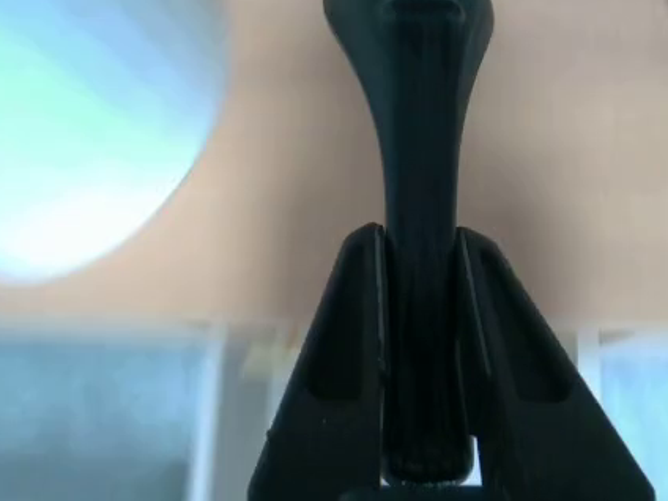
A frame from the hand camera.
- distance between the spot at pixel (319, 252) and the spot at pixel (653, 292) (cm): 13.0
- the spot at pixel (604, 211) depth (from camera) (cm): 19.1
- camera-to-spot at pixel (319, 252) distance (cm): 21.6
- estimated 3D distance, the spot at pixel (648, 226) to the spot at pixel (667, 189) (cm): 1.7
